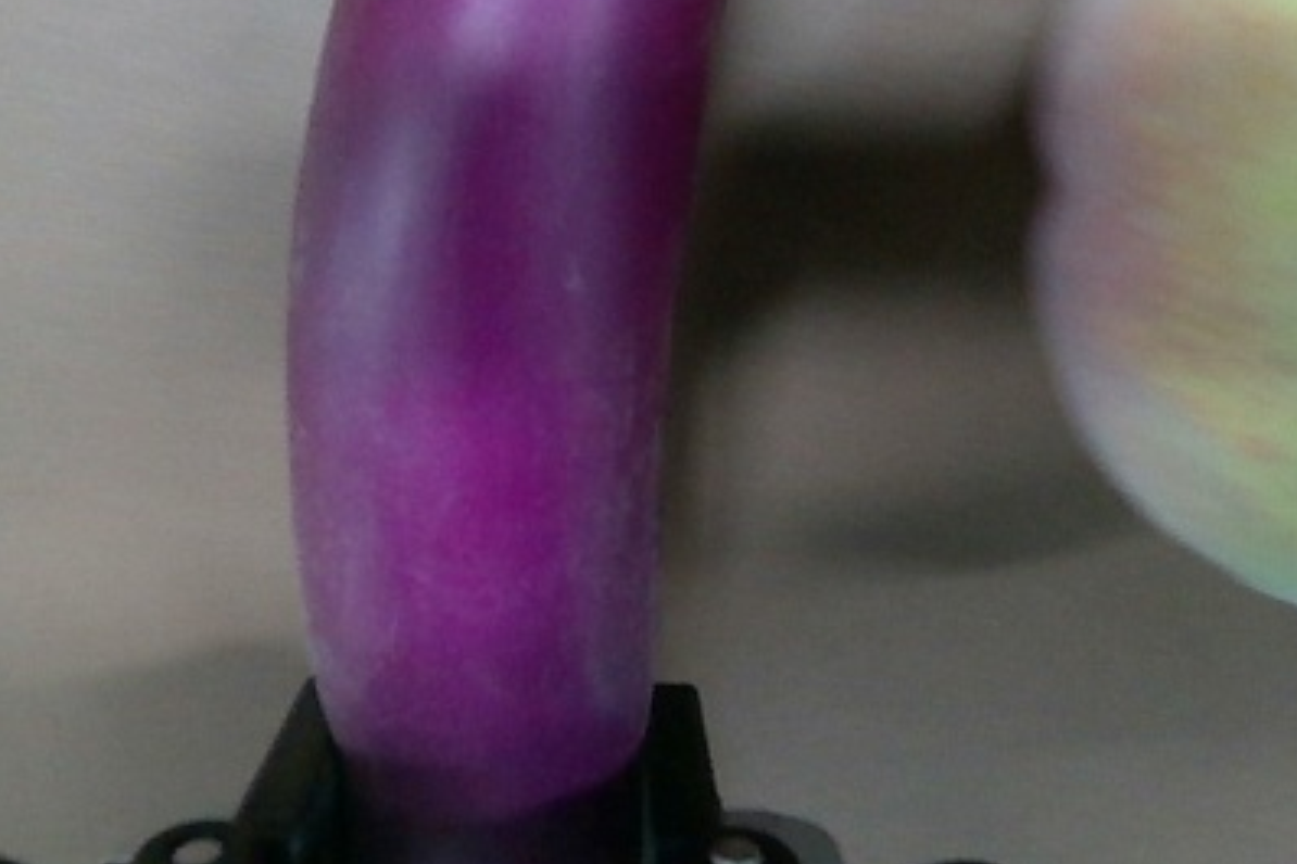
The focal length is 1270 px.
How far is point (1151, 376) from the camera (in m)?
0.12
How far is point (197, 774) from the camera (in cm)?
18.7
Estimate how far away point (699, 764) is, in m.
0.14
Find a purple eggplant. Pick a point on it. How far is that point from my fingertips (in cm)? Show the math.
Where the fingertips would meet: at (498, 752), depth ≈ 16.4 cm
Purple eggplant: at (506, 122), depth ≈ 10.7 cm
Forward = object depth − fingertip depth = 10.7 − 16.4 = -5.7 cm
Right of the fingertips ≈ 0.4 cm
Down from the fingertips ≈ -7.5 cm
Distance = √(forward² + right² + down²) = √((-5.7)² + 0.4² + (-7.5)²) = 9.4 cm
